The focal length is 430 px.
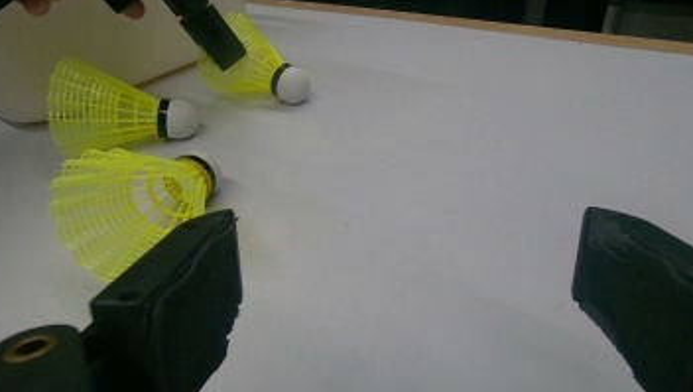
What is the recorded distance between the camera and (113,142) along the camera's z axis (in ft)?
0.936

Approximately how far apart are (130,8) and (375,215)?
223 mm

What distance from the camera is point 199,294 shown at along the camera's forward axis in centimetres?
7.4

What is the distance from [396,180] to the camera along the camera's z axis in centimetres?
24.0

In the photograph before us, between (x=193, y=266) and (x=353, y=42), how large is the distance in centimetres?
41.1

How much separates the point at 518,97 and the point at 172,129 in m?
0.246

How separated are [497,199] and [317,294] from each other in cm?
10.5

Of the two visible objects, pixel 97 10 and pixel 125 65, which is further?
pixel 125 65

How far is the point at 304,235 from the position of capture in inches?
8.33

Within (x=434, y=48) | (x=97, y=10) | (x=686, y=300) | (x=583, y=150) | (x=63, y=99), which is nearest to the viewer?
(x=686, y=300)

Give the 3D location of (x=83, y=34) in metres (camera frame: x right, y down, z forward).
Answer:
(-0.199, -0.123, 0.337)

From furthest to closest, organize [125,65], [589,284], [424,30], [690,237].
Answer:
[424,30]
[125,65]
[690,237]
[589,284]

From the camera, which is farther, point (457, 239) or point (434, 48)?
point (434, 48)

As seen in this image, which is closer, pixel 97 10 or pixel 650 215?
pixel 650 215

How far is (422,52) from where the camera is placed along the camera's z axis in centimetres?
40.3

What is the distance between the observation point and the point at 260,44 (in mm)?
338

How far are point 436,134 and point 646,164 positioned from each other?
0.122 metres

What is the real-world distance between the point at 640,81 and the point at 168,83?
0.393 metres

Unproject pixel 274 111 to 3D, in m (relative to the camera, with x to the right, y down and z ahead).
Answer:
(-0.053, -0.064, 0.327)

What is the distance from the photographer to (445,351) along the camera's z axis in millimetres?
152

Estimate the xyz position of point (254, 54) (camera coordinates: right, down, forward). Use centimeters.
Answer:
(-7.0, -10.9, 33.5)

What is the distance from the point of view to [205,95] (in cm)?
36.5

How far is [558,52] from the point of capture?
0.374m
